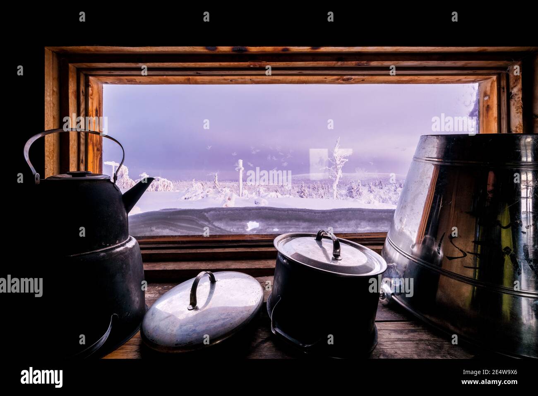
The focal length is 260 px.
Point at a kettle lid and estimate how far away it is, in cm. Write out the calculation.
Position in the image: (78, 176)
Edges: (45, 179), (109, 176)
Apparent size = √((109 − 45)² + (179 − 176)²) = 64 px
Actual size ≈ 10.0 cm
Depth = focal length × actual size ÷ apparent size = 260 × 10.0 ÷ 64 = 40.6 cm
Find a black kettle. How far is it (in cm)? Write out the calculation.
Position in the image: (89, 256)
Edges: (69, 129), (102, 353)
Apparent size = √((102 − 69)² + (353 − 129)²) = 226 px
Actual size ≈ 32.6 cm
Depth = focal length × actual size ÷ apparent size = 260 × 32.6 ÷ 226 = 37.5 cm
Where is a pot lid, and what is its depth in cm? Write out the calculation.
Position in the image: (202, 311)
Edges: (142, 337), (260, 286)
Apparent size = √((260 − 142)² + (337 − 286)²) = 129 px
Actual size ≈ 20.0 cm
Depth = focal length × actual size ÷ apparent size = 260 × 20.0 ÷ 129 = 40.3 cm
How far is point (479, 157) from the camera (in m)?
0.403
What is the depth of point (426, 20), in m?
0.526
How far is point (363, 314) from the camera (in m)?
0.388
